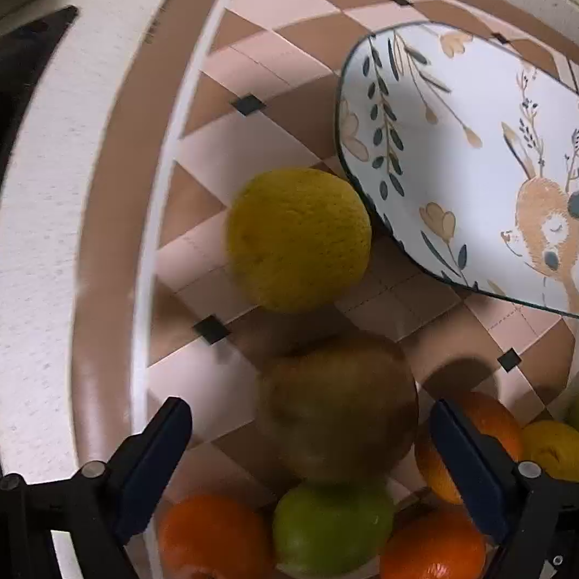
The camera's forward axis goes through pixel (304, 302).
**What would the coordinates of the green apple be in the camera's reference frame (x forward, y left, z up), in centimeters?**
(12.2, -1.0, -9.6)

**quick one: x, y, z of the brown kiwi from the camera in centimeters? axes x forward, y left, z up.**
(10.9, -1.0, -3.3)

